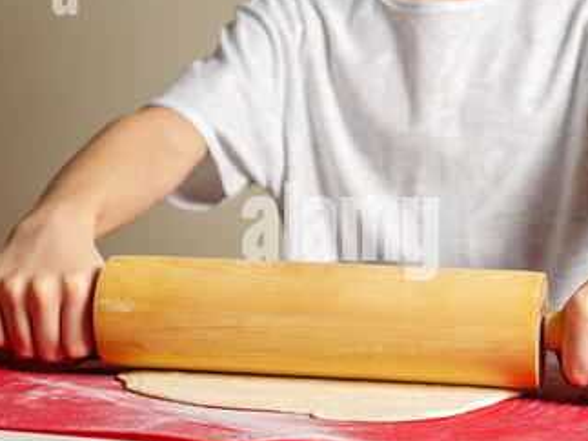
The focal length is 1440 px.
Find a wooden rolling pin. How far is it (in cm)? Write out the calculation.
Pixel: (326, 319)
Edge pixels: (93, 308), (559, 330)
Apparent span = sqrt((559 - 93)^2 + (330 - 308)^2) = 467 px
Real span: about 26.1 cm
Depth = focal length * real span / apparent span = 1440 * 26.1 / 467 = 80.5 cm
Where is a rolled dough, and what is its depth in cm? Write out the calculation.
Pixel: (315, 396)
Edge pixels: (119, 378), (516, 396)
Apparent span = sqrt((516 - 119)^2 + (396 - 378)^2) = 397 px
Real span: about 21.9 cm
Depth = focal length * real span / apparent span = 1440 * 21.9 / 397 = 79.4 cm
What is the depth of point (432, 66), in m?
1.186
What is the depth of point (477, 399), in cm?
77.5
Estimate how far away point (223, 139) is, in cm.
115.2
